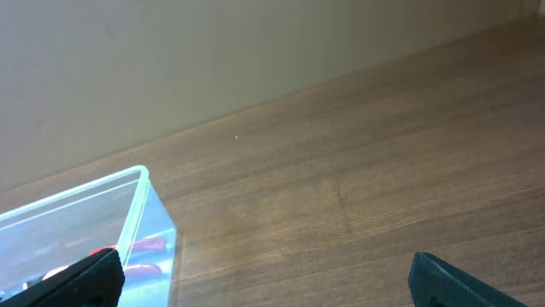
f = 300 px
[request] Order the point at x=214, y=262 and the point at x=8, y=277 by distance to the camera: which is closest?
[reply] the point at x=214, y=262
[request] How far does the point at x=508, y=126 lie from the point of view of this shot?
[reply] 35.4 centimeters
[request] How far does the point at x=265, y=107 lie from the point of view of this shot?
[reply] 59.8 centimeters
[request] I'd like to know the distance between the point at x=30, y=96 and the point at x=243, y=157.
[reply] 45.1 centimeters
